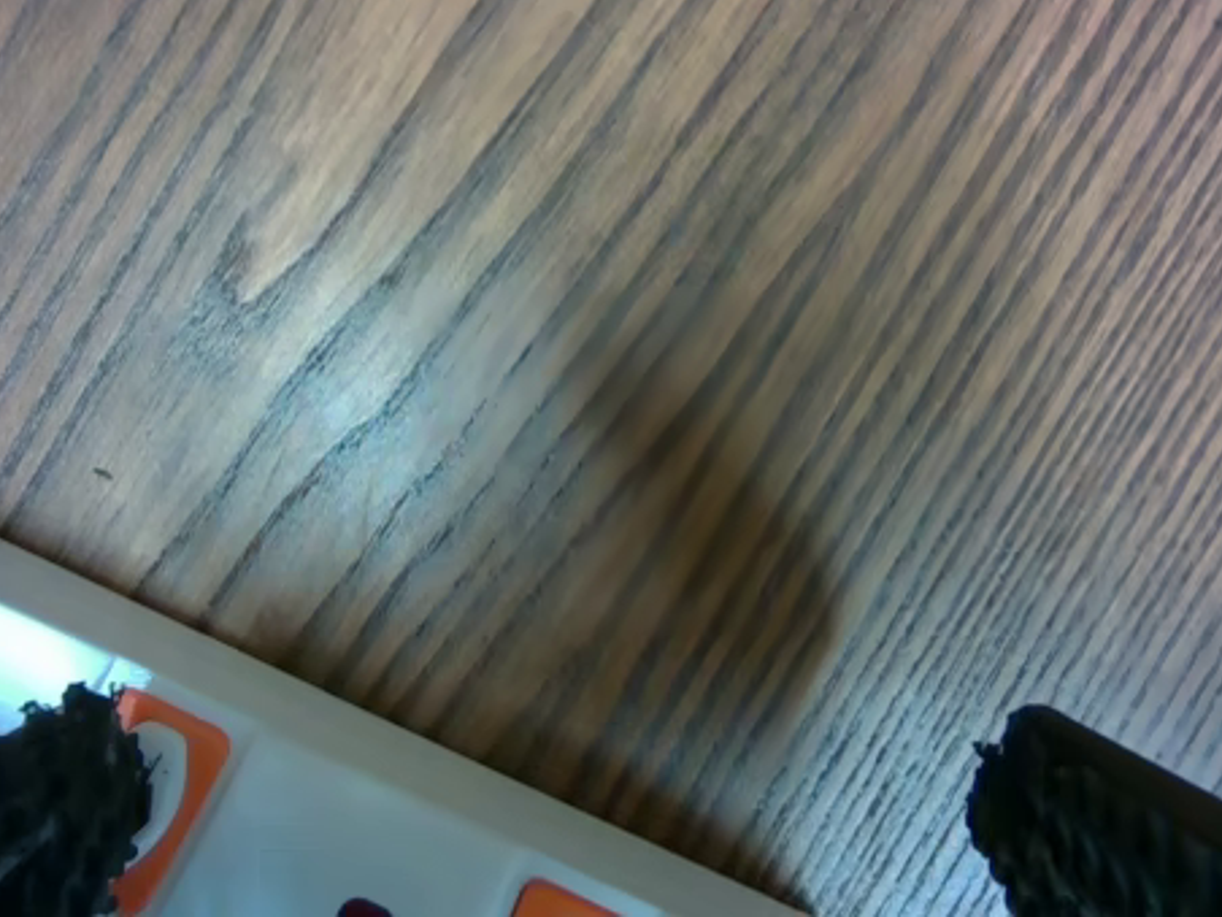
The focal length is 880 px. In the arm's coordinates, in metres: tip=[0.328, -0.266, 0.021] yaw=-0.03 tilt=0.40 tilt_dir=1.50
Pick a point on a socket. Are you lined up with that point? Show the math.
Socket: at (398, 823)
Spot straight below the gripper: (572, 665)
Error right in the image ~ -0.021 m
Error up in the image ~ -0.013 m
Image right, in the arm's axes = (cos(yaw), sin(yaw)) = (cos(-0.03), sin(-0.03)) = (1.000, -0.030)
Image up, in the arm's axes = (-sin(yaw), cos(yaw)) = (0.030, 1.000)
Move = error right * image right + error up * image up = -0.021 * (1.000, -0.030) + (-0.013) * (0.030, 1.000) = (-0.021, -0.012) m
Goal = tip + move = (0.328, -0.266) + (-0.021, -0.012) = (0.307, -0.278) m
Length of the move = sqrt((-0.021)**2 + (-0.012)**2) = 0.024 m
Lined up (within 0.02 m)? 0.024 >= 0.02, so no
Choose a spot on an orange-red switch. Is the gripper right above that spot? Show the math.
Orange-red switch: at (166, 753)
Spot straight below the gripper: (572, 665)
Error right in the image ~ -0.048 m
Error up in the image ~ -0.004 m
Image right, in the arm's axes = (cos(yaw), sin(yaw)) = (cos(-0.03), sin(-0.03)) = (1.000, -0.030)
Image up, in the arm's axes = (-sin(yaw), cos(yaw)) = (0.030, 1.000)
Move = error right * image right + error up * image up = -0.048 * (1.000, -0.030) + (-0.004) * (0.030, 1.000) = (-0.048, -0.003) m
Goal = tip + move = (0.328, -0.266) + (-0.048, -0.003) = (0.280, -0.269) m
Length of the move = sqrt((-0.048)**2 + (-0.003)**2) = 0.048 m
Lined up (within 0.02 m)? 0.048 >= 0.02, so no
